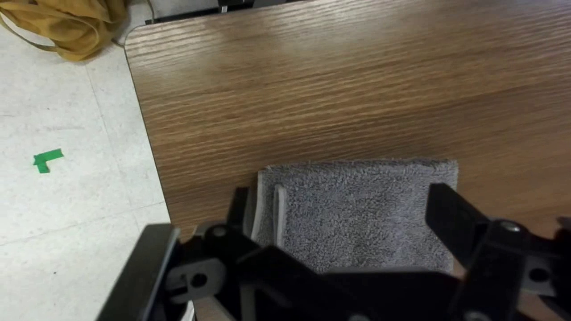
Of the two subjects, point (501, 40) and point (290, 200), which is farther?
point (501, 40)

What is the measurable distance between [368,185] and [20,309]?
1.270 meters

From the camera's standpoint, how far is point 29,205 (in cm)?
98.3

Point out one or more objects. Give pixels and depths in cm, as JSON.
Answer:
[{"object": "mustard bag", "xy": [75, 26], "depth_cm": 77.1}]

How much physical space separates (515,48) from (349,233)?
0.227 meters

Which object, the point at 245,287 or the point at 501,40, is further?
the point at 501,40

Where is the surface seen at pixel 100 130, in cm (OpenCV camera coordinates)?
(-55.8, -9.4, 98.5)

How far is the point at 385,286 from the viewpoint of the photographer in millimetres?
92

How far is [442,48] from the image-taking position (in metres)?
0.282

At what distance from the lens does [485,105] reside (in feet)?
0.976

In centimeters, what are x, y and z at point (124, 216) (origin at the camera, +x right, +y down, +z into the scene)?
(-51.5, 17.4, 104.2)

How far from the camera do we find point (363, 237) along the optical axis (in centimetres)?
24.8

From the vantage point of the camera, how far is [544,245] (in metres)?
0.113

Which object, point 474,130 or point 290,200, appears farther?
point 474,130

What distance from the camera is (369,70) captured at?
0.907ft

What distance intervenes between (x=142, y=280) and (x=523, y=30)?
1.162 ft

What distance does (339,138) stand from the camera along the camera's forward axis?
11.12 inches

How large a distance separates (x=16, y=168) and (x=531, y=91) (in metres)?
1.213
